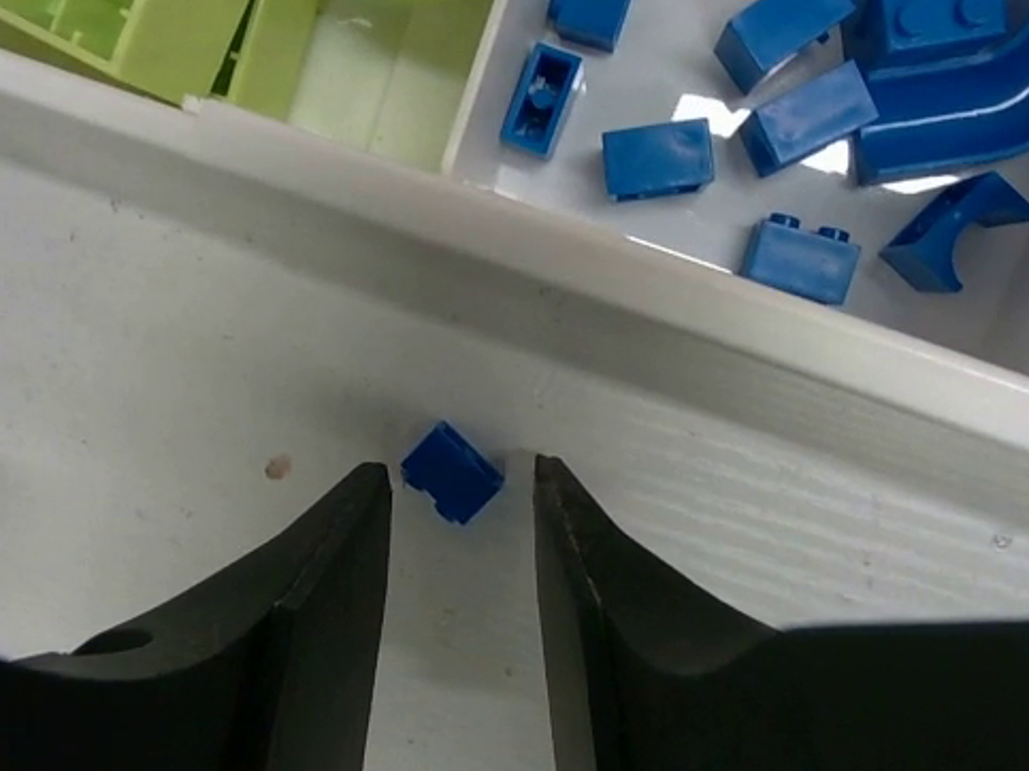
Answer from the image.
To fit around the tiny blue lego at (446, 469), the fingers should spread 1.5 cm.
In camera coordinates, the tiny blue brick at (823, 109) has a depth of 12.1 cm.
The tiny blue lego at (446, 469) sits 14.9 cm from the camera.
